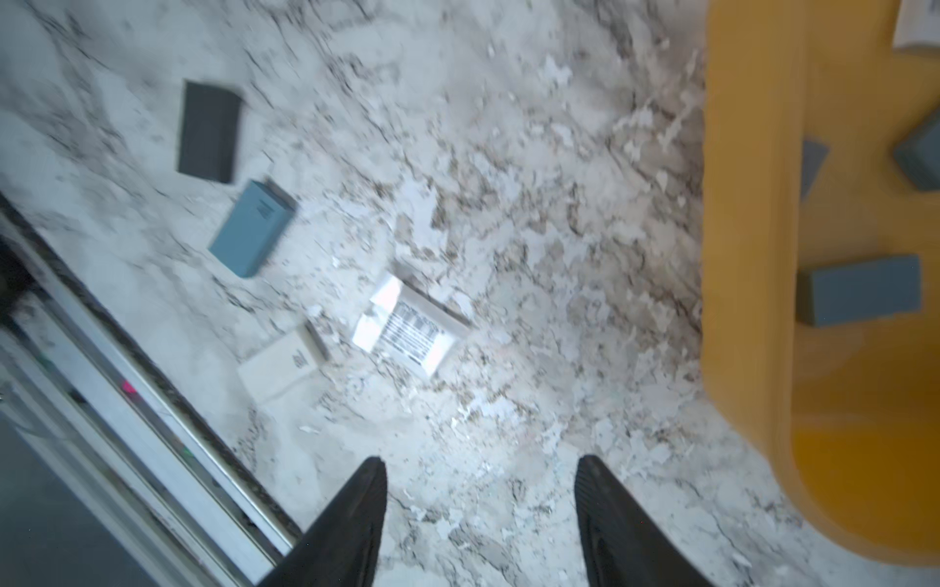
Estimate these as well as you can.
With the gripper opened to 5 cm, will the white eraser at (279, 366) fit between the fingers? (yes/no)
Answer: Yes
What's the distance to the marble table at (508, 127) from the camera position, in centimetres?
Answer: 16.6 cm
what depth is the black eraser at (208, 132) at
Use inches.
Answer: 6.7 in
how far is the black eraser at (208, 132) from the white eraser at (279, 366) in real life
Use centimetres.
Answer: 11.9 cm
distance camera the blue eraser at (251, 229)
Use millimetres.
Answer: 173 mm
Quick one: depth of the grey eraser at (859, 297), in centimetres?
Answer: 15.1 cm
